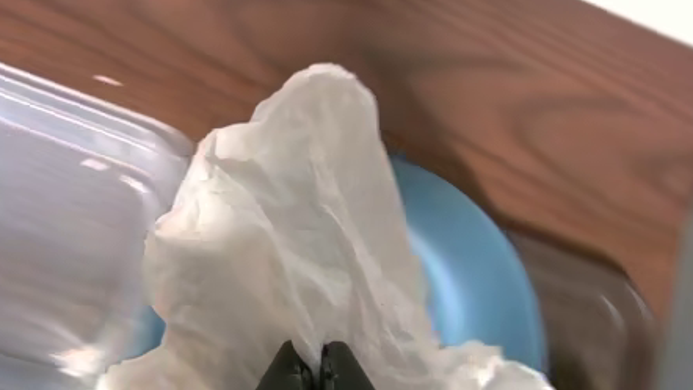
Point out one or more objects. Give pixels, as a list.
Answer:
- crumpled white tissue (292,265)

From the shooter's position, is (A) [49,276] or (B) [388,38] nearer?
(A) [49,276]

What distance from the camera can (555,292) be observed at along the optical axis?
344mm

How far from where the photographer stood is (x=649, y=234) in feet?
1.22

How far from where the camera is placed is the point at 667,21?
37.9 cm

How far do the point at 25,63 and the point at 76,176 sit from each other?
7.2cm

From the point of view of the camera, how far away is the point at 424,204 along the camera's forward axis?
280 mm

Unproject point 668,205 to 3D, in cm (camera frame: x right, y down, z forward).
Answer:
(22.9, 0.8, 37.8)

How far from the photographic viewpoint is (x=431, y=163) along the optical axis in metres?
0.33

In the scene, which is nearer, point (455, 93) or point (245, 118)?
point (245, 118)

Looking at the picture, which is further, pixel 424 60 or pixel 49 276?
pixel 424 60

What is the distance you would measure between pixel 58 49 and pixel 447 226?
0.803 feet

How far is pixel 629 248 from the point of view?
364mm

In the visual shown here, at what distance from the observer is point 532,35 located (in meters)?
0.37

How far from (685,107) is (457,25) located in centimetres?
18.8

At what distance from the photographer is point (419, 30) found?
0.34 metres

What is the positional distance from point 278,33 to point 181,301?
0.26 m

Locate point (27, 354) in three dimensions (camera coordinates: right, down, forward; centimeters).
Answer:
(-16.7, 8.4, 25.3)
